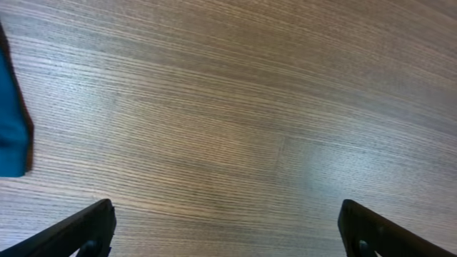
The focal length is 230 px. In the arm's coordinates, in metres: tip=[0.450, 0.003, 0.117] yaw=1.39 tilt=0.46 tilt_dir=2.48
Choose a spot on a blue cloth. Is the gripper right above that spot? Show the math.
Blue cloth: at (15, 139)
Going straight down, the gripper lands at: (197, 157)
Offset right in the picture ≈ -0.143 m
Offset up in the picture ≈ 0.019 m
Picture right, in the arm's axes = (cos(yaw), sin(yaw)) = (cos(1.39), sin(1.39)) = (0.180, 0.984)
Picture up, in the arm's axes = (-sin(yaw), cos(yaw)) = (-0.984, 0.180)
Move = offset right × picture right + offset up × picture up = -0.143 × (0.180, 0.984) + 0.019 × (-0.984, 0.180) = (-0.044, -0.137) m
Target = tip + move = (0.450, 0.003) + (-0.044, -0.137) = (0.406, -0.134) m
Distance to move = √((-0.044)² + (-0.137)²) = 0.144 m
Lined up (within 0.02 m)? 0.144 ≥ 0.02, so no
